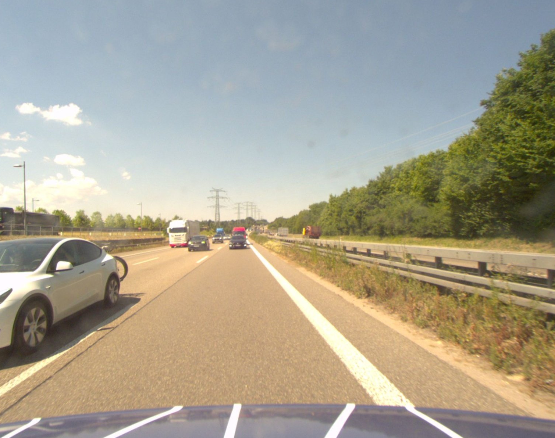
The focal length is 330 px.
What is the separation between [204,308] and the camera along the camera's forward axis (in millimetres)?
7396

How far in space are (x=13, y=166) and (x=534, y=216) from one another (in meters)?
46.0

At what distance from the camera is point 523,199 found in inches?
1381

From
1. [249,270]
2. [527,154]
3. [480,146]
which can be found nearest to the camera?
[249,270]

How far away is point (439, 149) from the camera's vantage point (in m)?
52.8

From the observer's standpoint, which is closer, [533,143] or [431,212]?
[533,143]

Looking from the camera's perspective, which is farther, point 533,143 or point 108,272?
point 533,143

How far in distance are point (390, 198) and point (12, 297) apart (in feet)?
230

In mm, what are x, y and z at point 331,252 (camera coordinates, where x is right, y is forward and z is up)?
(2137, 14305, -1473)

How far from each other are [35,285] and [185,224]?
41226 mm

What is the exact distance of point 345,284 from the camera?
9600mm

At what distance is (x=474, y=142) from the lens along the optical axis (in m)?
40.7

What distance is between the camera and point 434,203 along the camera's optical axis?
51.2 meters

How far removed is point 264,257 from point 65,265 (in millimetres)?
17136

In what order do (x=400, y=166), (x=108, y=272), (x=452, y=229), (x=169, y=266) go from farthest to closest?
(x=400, y=166)
(x=452, y=229)
(x=169, y=266)
(x=108, y=272)

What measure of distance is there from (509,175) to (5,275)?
3613cm

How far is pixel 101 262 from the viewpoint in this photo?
702 centimetres

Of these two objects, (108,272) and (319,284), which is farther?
(319,284)

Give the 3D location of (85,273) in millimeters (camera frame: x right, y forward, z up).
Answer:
(-3721, 5977, -1057)

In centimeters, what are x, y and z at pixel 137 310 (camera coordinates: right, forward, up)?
(-327, 727, -211)

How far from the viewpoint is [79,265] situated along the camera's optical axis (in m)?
6.00

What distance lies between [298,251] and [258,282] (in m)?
9.50

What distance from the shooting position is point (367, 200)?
76389 mm
